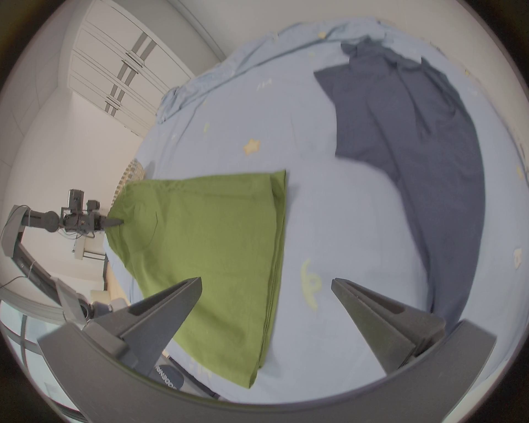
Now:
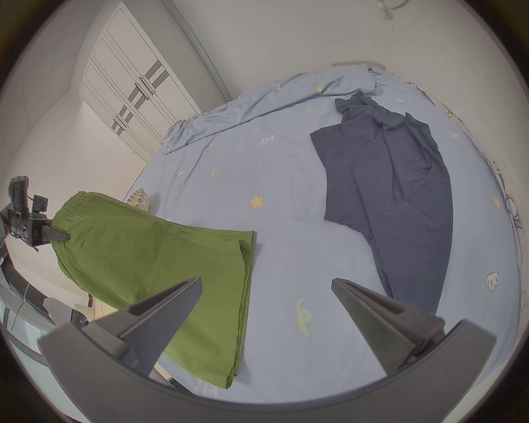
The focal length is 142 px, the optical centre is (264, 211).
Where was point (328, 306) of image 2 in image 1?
[344, 269]
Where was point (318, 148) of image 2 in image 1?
[323, 85]
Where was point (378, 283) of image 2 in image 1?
[410, 240]
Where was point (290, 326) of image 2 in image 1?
[293, 294]
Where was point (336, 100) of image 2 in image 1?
[342, 44]
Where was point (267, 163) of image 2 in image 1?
[264, 106]
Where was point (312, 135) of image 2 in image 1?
[315, 73]
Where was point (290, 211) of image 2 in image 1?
[291, 151]
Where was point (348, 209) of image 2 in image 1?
[366, 143]
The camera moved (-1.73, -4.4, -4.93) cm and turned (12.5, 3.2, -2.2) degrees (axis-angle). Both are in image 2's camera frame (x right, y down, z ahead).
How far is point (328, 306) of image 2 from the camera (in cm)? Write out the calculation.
Match in image 1: (344, 269)
Lens distortion: too large to triangulate
Depth by eye ≈ 16.6 cm
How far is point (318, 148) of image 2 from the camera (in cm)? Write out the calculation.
Match in image 1: (323, 85)
Lens distortion: too large to triangulate
Depth by eye ≈ 32.7 cm
